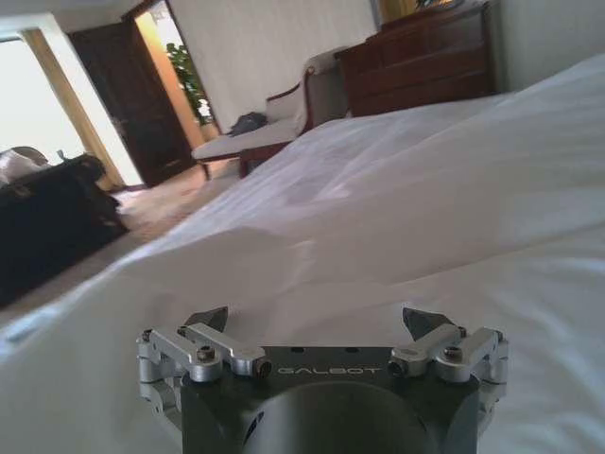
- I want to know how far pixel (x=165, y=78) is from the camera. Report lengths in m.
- 4.976 m
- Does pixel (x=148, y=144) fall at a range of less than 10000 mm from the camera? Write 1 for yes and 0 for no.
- 1
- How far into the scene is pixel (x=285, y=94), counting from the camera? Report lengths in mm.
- 3869 mm
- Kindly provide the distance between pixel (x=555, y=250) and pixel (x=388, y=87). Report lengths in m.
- 2.836 m
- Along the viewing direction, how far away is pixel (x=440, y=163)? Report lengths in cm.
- 45.3 cm
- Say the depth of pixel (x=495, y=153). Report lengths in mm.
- 434 mm
